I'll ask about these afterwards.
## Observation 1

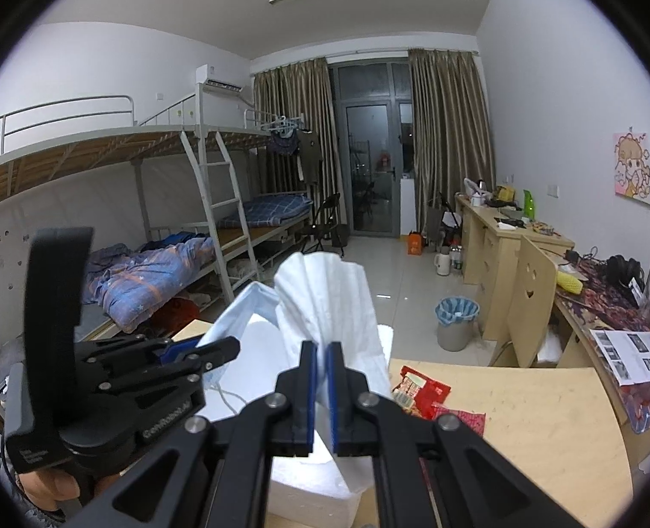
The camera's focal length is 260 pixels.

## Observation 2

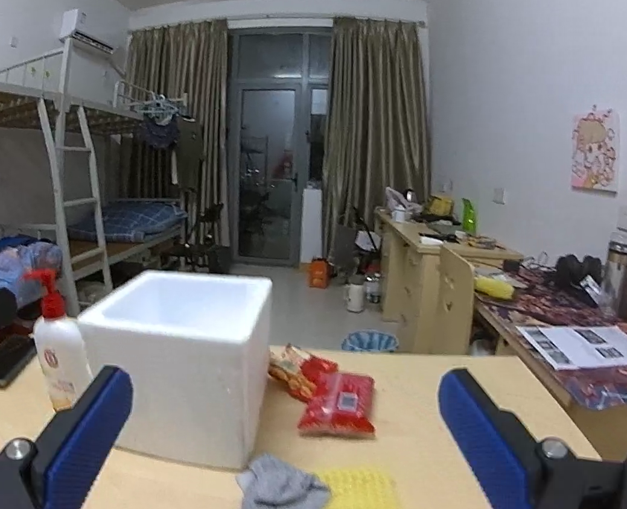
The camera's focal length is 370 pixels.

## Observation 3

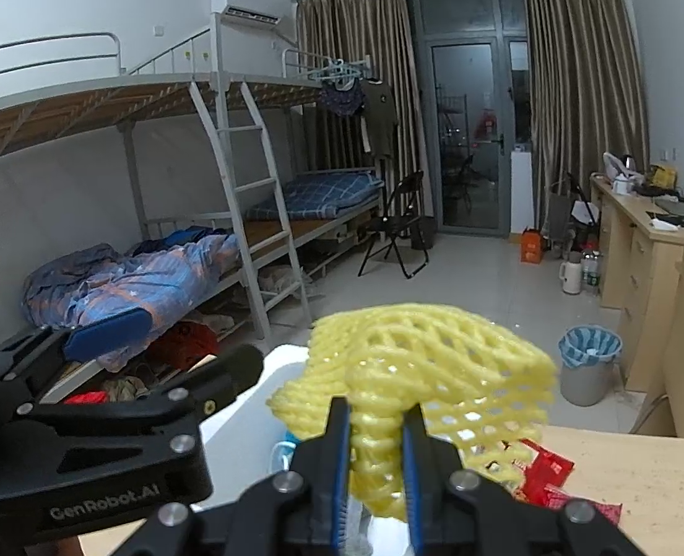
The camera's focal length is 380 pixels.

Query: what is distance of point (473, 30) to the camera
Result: About 2.88 m
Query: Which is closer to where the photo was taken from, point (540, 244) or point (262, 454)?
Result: Point (262, 454)
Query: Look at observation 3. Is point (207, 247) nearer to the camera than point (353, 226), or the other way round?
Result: Point (207, 247)
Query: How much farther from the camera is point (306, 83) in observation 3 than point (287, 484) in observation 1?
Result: 2.28 m
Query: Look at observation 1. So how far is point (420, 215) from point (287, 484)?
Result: About 3.44 m
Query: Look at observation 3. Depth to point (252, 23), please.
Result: About 3.00 m
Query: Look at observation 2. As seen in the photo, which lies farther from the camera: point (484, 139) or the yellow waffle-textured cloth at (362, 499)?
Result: Point (484, 139)
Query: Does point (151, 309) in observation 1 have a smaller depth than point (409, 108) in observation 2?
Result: Yep
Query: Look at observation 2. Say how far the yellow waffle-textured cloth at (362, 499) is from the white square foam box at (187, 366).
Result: About 0.20 m
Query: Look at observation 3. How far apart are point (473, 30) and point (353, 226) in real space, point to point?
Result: About 2.25 m
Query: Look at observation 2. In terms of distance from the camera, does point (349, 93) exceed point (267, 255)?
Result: Nope
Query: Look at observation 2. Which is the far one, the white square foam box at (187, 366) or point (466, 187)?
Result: Point (466, 187)
